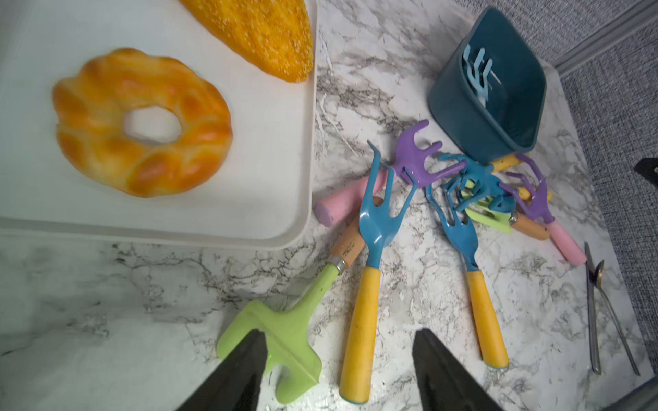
In a straight line, how far is the white tray at (249,238) from the fingertips?
A. 12.3 centimeters
B. 20.0 centimeters
Answer: A. 12.3 centimeters
In a straight line, how far is the blue rake at (370,256) from the fingertips?
A. 12.1 centimeters
B. 25.1 centimeters
Answer: A. 12.1 centimeters
In a straight line, how far is the green rake at (285,323) from the fingertips?
A. 8.2 centimeters
B. 4.9 centimeters
Answer: A. 8.2 centimeters
In a straight line, how far is the seeded loaf at (264,32) from the fingertips?
A. 33.6 centimeters
B. 23.4 centimeters
Answer: B. 23.4 centimeters
